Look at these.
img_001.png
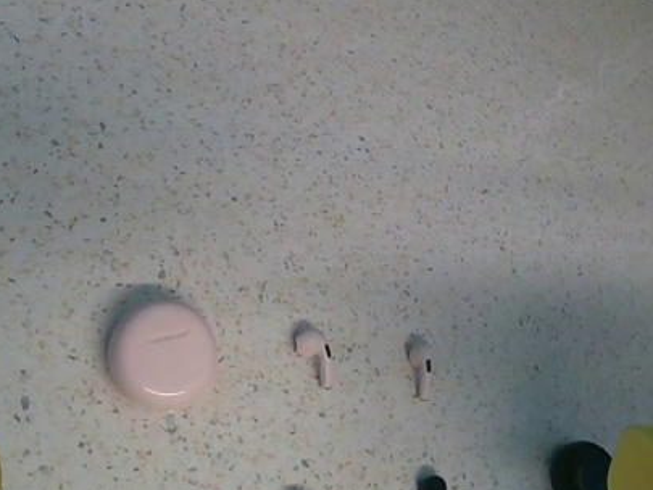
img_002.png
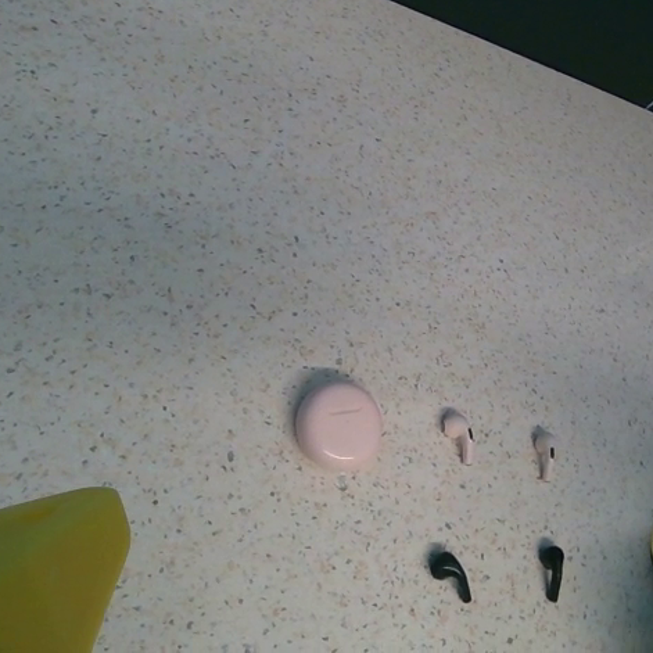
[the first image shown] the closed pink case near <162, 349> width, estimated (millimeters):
50
